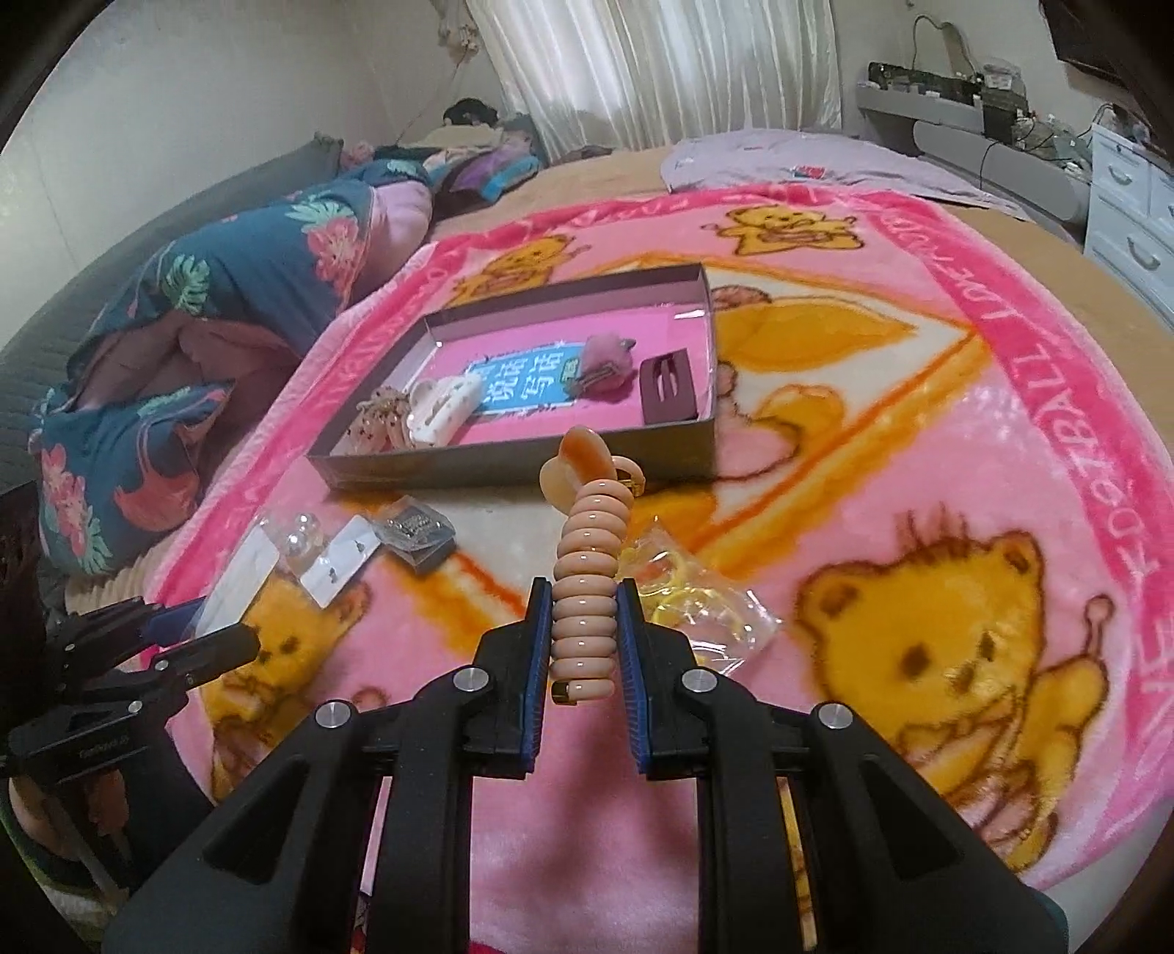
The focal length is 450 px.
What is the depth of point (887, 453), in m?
0.21
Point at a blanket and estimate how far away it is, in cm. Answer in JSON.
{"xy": [943, 485], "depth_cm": 18.4}
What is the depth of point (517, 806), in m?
0.14
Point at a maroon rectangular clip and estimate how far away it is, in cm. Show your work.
Pixel: (666, 376)
Edges: (639, 392), (692, 384)
Span in pixels = √((692 - 639)² + (392 - 384)²) = 54 px
Actual span ≈ 3.3 cm
Distance = focal length · actual span / span in pixels = 450 · 3.3 / 54 = 27.5 cm
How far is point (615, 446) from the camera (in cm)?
23.3
